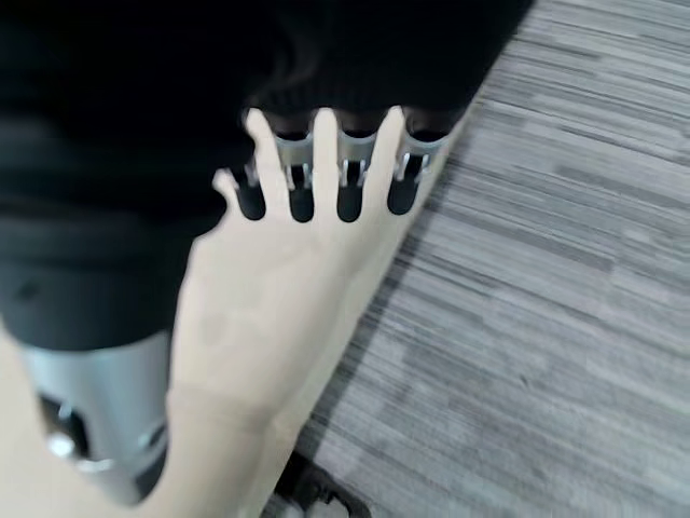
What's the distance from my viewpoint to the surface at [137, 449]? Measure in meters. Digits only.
0.081
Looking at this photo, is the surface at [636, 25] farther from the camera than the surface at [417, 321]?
Yes.
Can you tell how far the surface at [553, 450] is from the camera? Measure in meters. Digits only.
0.543
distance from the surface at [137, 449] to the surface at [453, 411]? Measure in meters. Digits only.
0.600
